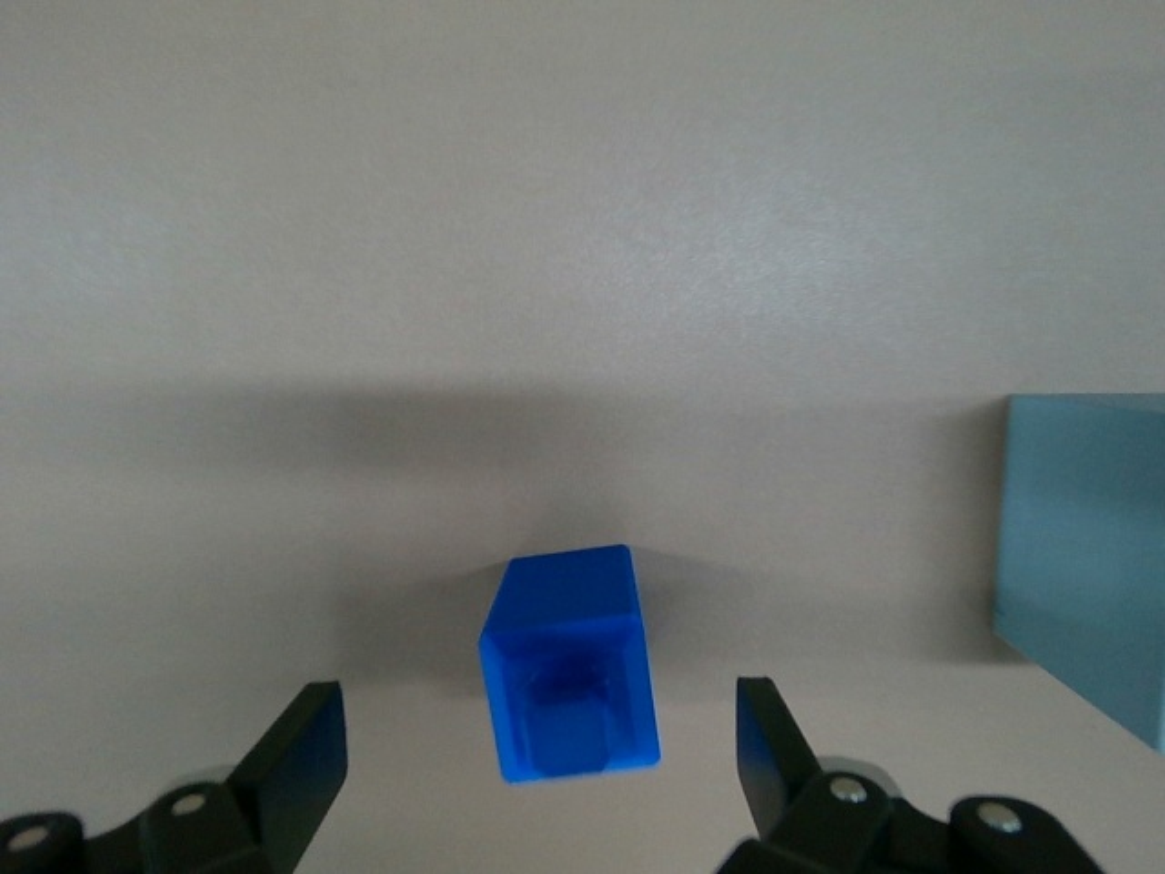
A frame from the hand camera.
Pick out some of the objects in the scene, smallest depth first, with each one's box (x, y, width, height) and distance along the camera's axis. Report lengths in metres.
- blue block: [479, 546, 182, 237], 0.184 m
- blue block: [996, 395, 169, 357], 0.207 m

